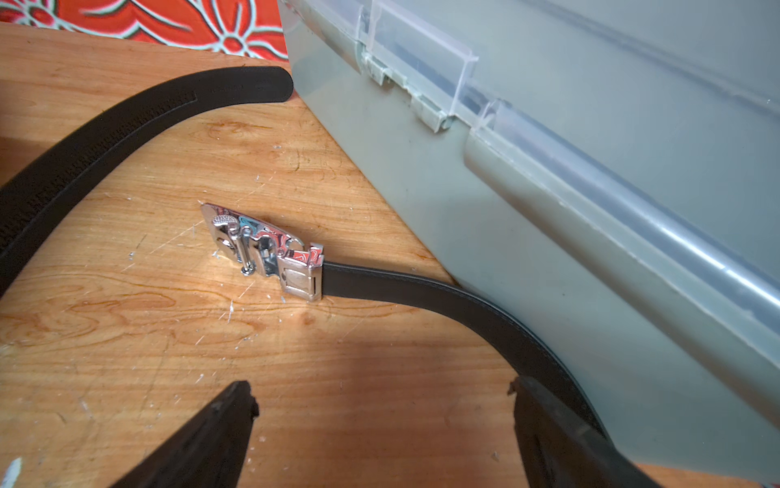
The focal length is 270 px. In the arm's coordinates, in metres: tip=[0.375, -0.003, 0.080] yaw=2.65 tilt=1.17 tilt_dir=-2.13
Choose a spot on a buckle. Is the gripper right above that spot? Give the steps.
Buckle: pixel (250, 241)
Spot straight below the gripper: (366, 427)
Offset right in the image ~ -0.076 m
Offset up in the image ~ 0.080 m
Image right, in the arm's axes = (cos(yaw), sin(yaw)) = (cos(2.65), sin(2.65)) = (-0.882, 0.472)
Image up, in the arm's axes = (-sin(yaw), cos(yaw)) = (-0.472, -0.882)
Move = offset right * image right + offset up * image up = -0.076 * (-0.882, 0.472) + 0.080 * (-0.472, -0.882) = (0.029, -0.106) m
Goal = tip + move = (0.375, -0.003) + (0.029, -0.106) = (0.404, -0.109) m
Distance to move = sqrt(0.029**2 + (-0.106)**2) = 0.110 m
Lined up (within 0.02 m)? 0.110 >= 0.02, so no
